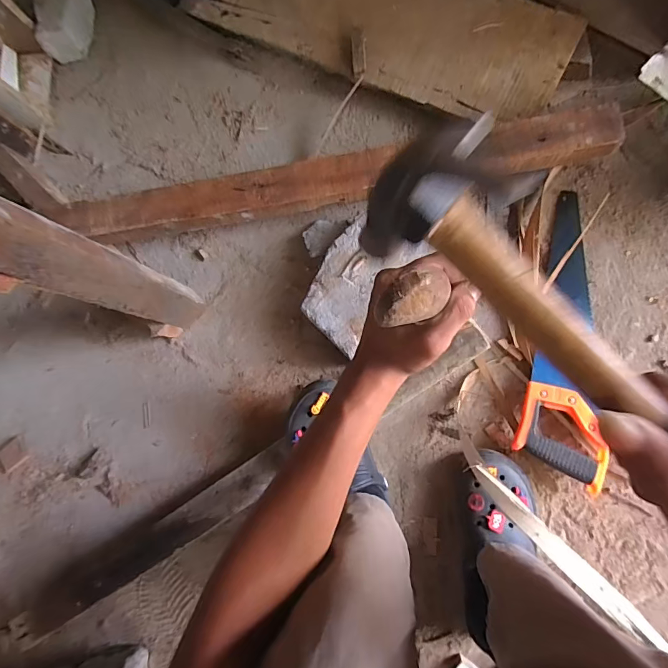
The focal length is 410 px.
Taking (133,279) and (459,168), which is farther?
(459,168)

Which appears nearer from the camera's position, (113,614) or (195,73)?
(113,614)

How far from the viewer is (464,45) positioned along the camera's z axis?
0.630 metres

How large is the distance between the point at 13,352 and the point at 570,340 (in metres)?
0.877

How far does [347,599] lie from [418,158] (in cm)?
55.6

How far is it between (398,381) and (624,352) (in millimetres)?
461

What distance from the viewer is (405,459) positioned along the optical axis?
2.011 ft

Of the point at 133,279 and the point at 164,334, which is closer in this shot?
the point at 133,279

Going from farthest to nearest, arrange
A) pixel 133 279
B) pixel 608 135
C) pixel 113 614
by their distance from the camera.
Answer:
pixel 113 614 > pixel 608 135 > pixel 133 279

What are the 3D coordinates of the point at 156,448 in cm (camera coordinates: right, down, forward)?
(-28.6, 18.6, 65.9)

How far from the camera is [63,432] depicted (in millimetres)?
691

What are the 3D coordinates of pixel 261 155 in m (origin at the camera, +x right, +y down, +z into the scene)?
(-0.124, -0.305, 0.709)

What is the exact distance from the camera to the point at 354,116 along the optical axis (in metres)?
0.698

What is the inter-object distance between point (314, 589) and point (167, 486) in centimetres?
44.9

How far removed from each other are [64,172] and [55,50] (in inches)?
8.57

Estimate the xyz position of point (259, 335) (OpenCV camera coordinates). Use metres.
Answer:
(-0.121, 0.003, 0.665)

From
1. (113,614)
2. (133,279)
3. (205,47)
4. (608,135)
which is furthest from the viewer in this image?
(205,47)

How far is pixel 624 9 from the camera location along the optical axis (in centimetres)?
63.6

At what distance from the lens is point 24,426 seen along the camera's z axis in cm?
69.6

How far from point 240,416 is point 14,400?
0.405 m

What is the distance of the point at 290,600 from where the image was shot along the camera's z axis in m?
0.281

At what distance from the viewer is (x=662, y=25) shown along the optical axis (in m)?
0.615

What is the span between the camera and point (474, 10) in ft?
2.032
